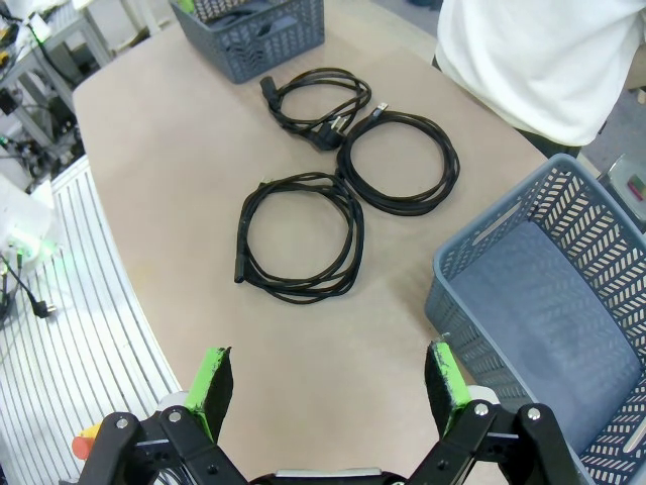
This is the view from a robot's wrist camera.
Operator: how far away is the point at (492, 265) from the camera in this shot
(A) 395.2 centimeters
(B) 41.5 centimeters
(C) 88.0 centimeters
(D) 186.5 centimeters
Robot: B
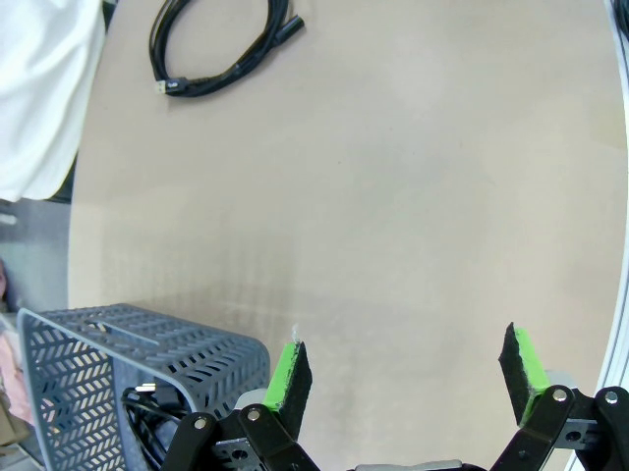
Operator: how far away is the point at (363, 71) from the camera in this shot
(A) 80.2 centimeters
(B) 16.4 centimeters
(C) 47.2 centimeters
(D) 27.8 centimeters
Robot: D
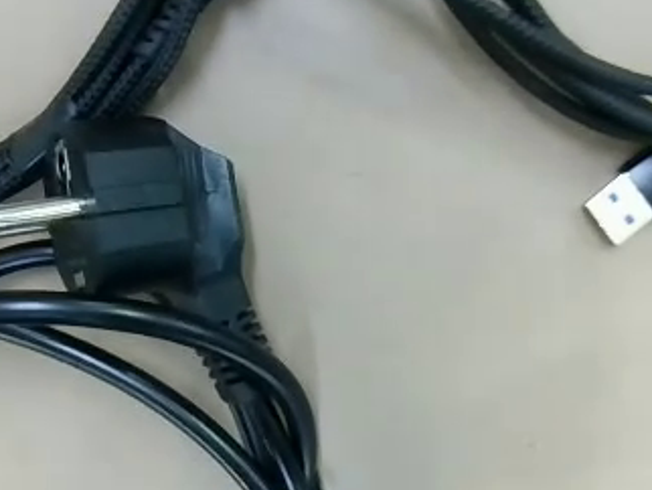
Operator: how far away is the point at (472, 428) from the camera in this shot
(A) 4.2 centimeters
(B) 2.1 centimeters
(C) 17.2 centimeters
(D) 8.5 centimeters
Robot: C
